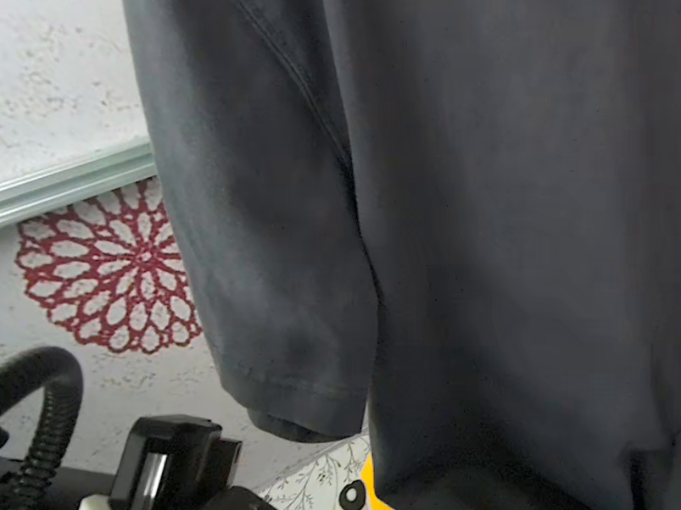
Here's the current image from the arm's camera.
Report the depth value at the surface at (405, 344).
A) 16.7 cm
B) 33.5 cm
B
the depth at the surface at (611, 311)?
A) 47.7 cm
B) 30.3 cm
B
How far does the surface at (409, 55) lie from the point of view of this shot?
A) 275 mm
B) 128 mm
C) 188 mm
A
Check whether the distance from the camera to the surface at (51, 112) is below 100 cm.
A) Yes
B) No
A
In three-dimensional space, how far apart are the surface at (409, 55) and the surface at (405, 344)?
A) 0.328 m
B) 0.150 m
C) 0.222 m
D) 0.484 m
B
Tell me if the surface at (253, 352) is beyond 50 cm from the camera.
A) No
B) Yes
A
